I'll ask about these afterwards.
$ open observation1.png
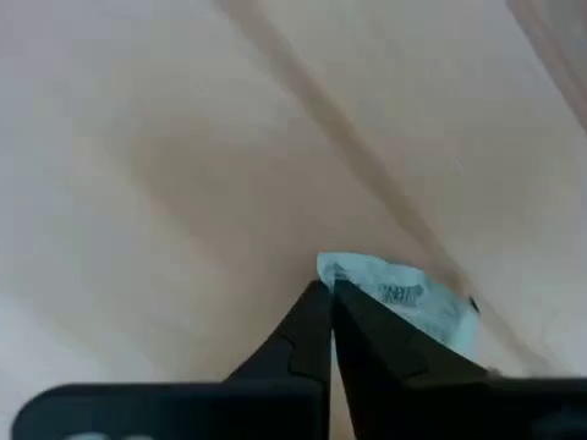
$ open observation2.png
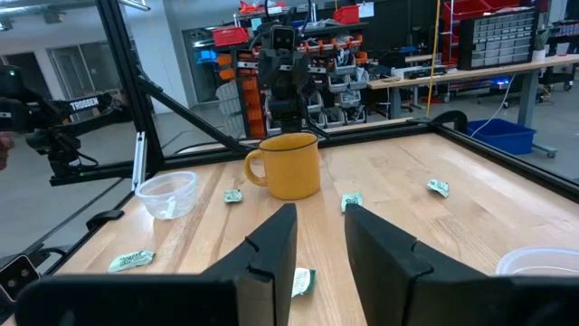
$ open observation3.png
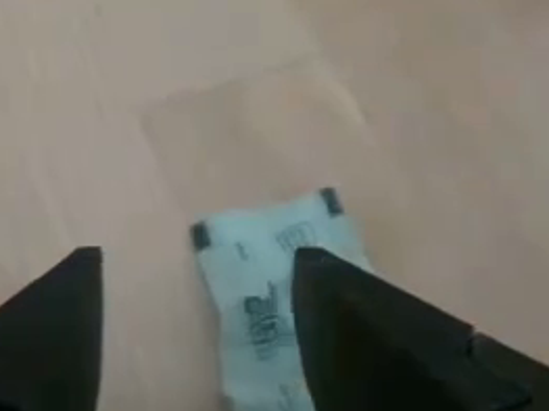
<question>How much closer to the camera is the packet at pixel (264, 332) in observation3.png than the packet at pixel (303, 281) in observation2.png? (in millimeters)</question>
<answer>189 mm.</answer>
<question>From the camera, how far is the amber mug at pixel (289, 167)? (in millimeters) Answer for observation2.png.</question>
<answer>Approx. 485 mm.</answer>
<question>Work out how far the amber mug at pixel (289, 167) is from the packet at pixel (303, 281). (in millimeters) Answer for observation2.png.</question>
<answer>Approx. 206 mm.</answer>
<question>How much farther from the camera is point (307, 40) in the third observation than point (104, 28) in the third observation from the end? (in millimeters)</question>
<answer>63 mm.</answer>
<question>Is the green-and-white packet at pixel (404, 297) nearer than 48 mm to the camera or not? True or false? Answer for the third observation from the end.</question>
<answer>False.</answer>
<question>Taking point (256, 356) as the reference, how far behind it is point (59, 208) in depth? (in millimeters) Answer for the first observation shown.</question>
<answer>Approx. 52 mm.</answer>
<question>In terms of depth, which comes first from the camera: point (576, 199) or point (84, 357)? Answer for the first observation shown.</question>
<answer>Point (576, 199).</answer>
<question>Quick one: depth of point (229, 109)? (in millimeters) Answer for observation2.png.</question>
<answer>Approx. 2822 mm.</answer>
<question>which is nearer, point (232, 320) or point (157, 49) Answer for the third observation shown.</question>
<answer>Point (232, 320).</answer>
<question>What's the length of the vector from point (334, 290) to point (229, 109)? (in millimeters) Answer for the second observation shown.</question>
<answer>Approx. 2675 mm.</answer>
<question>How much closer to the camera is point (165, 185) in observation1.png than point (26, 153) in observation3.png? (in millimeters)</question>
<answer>25 mm.</answer>
